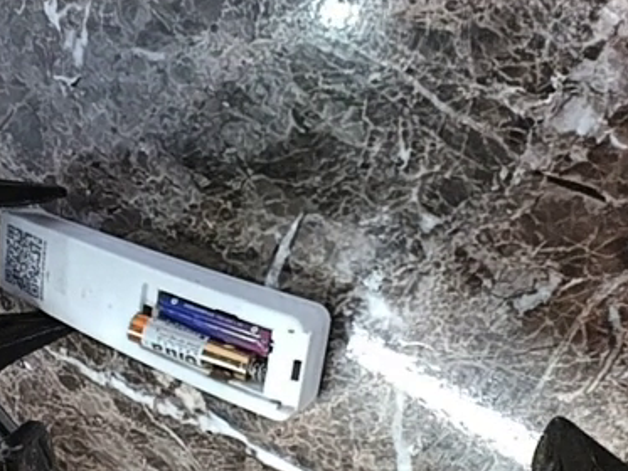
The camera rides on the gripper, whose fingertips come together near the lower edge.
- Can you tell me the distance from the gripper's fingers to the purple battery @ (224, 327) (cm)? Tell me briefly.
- Roughly 8.2 cm.
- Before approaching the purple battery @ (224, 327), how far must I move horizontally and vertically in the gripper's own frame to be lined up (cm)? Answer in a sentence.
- It's 2.2 cm left and 3.1 cm down in the gripper's frame.
